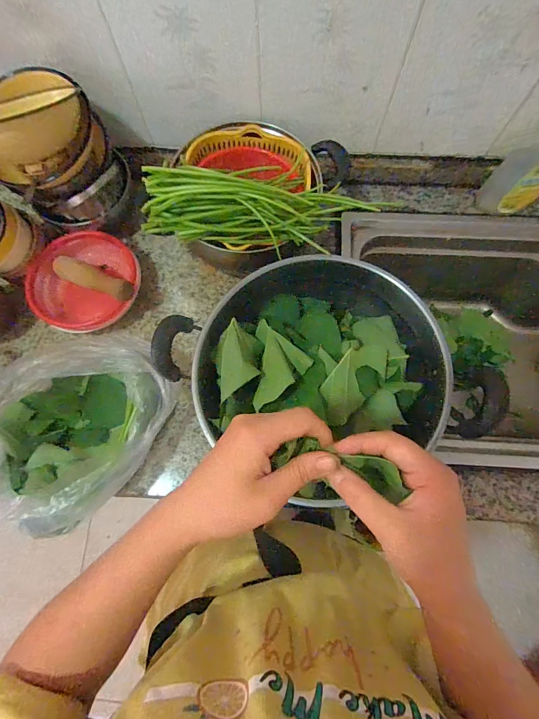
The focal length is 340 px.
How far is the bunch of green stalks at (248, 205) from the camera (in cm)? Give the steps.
Edge pixels: (145, 186), (384, 207)
True size ≈ 32.9 cm
Size in the image = √((384 - 145)² + (207 - 186)²) = 240 px
Depth = focal length · true size / size in the image = 340 · 32.9 / 240 = 46.6 cm
